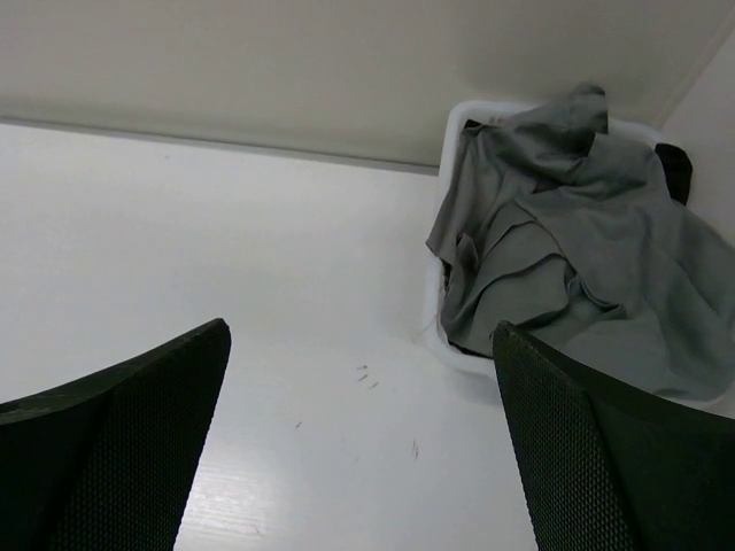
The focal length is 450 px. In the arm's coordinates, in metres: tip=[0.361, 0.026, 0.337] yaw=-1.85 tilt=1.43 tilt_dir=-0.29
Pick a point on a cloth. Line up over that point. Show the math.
Cloth: pixel (563, 238)
Spot straight below the gripper: (365, 476)
Gap right in the picture ≈ 0.212 m
Gap up in the picture ≈ 0.229 m
Picture right, in the arm's axes = (cos(yaw), sin(yaw)) = (cos(-1.85), sin(-1.85)) = (-0.276, -0.961)
Picture up, in the arm's axes = (-sin(yaw), cos(yaw)) = (0.961, -0.276)
Move = gap right · picture right + gap up · picture up = 0.212 · (-0.276, -0.961) + 0.229 · (0.961, -0.276) = (0.162, -0.267) m
Target = tip + move = (0.361, 0.026) + (0.162, -0.267) = (0.523, -0.241) m
Distance to move = √(0.162² + (-0.267)²) = 0.312 m
Lined up before moving (within 0.02 m)? 0.312 ≥ 0.02, so no
